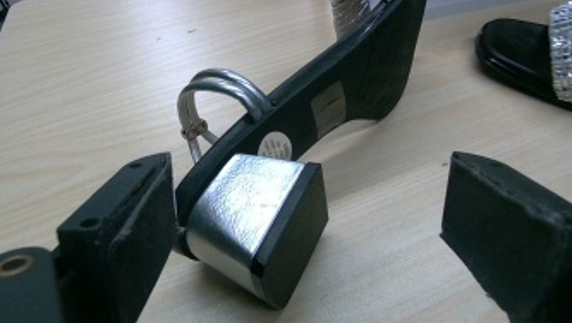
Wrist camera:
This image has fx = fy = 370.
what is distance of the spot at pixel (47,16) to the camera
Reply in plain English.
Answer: From the viewpoint of this photo, the spot at pixel (47,16) is 407 mm away.
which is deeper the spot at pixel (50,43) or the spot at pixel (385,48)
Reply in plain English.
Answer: For the spot at pixel (50,43) versus the spot at pixel (385,48), the deeper object is the spot at pixel (50,43).
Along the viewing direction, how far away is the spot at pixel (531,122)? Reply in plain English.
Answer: The distance from the camera to the spot at pixel (531,122) comes out to 245 mm.
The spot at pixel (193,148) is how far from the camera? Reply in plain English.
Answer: The spot at pixel (193,148) sits 215 mm from the camera.
